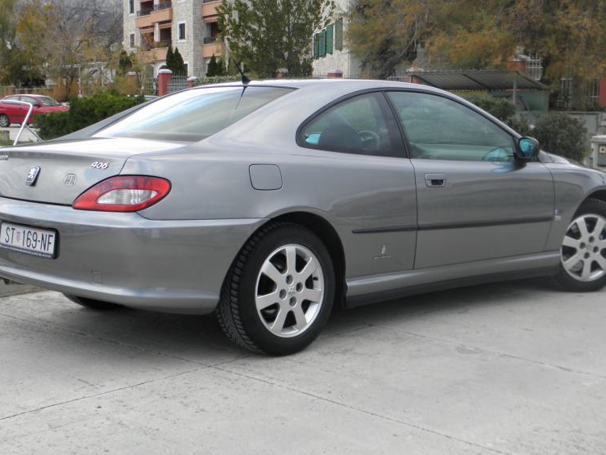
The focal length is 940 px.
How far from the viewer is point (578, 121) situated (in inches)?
692

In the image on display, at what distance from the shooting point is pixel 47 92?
186 ft

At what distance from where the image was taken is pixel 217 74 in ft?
190

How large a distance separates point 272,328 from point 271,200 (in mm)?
639

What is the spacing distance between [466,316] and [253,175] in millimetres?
1868

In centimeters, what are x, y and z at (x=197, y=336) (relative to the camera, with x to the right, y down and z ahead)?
(-59, 60, 521)

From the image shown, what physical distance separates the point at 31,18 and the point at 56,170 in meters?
56.0

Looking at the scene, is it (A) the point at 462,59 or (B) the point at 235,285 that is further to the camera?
(A) the point at 462,59

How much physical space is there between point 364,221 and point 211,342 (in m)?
1.05

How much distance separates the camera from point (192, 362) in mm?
4663

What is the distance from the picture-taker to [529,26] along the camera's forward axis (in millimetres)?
24284

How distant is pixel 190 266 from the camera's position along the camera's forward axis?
14.4 feet

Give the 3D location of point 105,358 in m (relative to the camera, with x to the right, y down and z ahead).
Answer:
(-0.99, 0.66, 4.72)

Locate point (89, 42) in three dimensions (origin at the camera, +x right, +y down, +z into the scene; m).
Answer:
(-12.25, -10.65, 54.01)

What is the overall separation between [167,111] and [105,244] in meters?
1.31

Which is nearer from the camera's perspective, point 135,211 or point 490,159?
point 135,211

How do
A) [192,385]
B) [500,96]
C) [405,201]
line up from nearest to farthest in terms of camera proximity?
1. [192,385]
2. [405,201]
3. [500,96]

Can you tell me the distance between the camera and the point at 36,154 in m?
4.82

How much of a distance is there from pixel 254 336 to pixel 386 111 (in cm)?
161

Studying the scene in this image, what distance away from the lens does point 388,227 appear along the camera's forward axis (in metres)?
5.15

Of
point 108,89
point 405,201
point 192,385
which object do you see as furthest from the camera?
point 108,89

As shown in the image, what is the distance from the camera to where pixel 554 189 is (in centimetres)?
613

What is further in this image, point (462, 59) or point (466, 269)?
point (462, 59)
